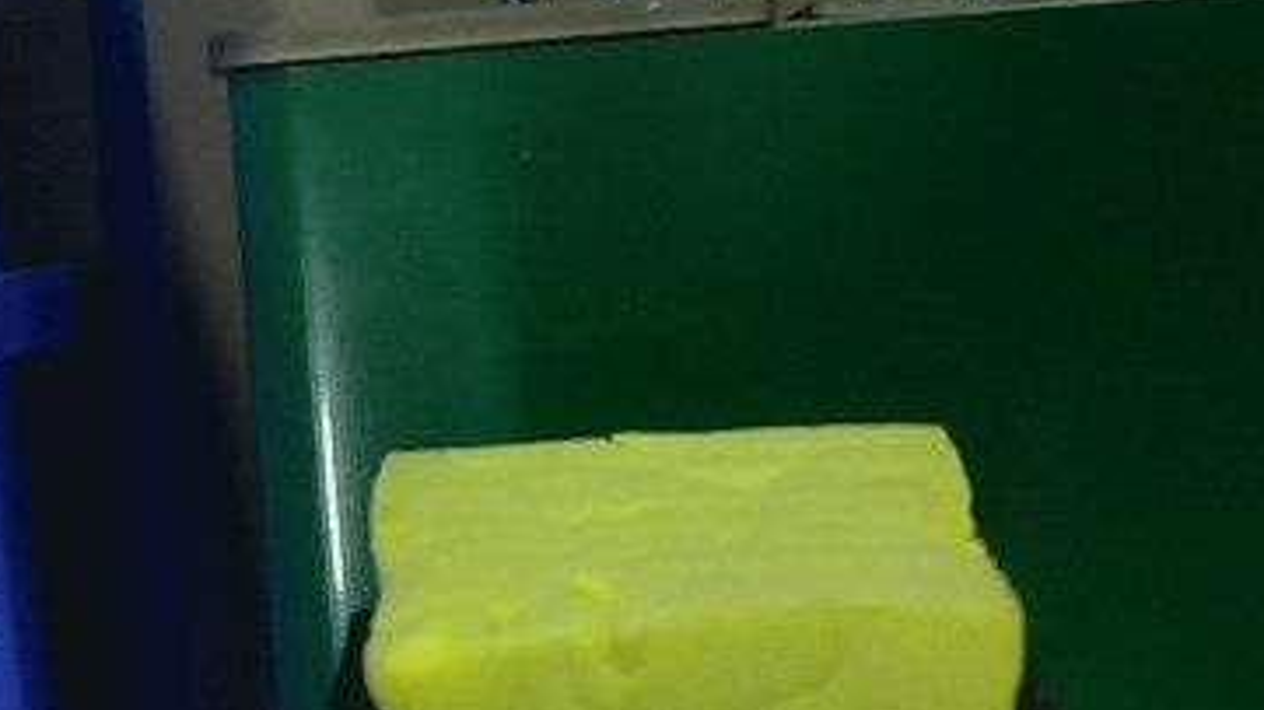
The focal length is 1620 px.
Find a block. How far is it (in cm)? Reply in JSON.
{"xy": [695, 676], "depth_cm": 13.0}
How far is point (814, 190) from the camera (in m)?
0.224
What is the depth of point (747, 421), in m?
0.223
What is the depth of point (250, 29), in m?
0.293
